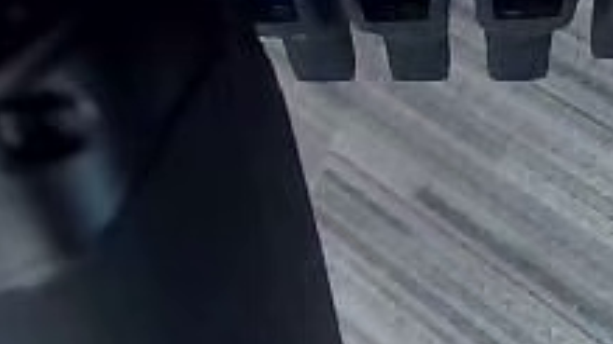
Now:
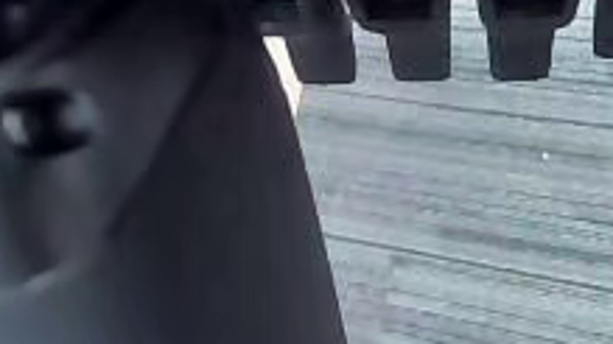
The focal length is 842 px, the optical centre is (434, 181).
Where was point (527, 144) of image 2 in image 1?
out of view
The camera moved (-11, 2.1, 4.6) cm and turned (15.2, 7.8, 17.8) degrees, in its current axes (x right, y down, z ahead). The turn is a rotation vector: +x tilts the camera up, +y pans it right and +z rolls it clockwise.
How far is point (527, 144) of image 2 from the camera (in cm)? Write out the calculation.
In image 1: out of view, so can't triangulate
Depth by eye: about 65.2 cm
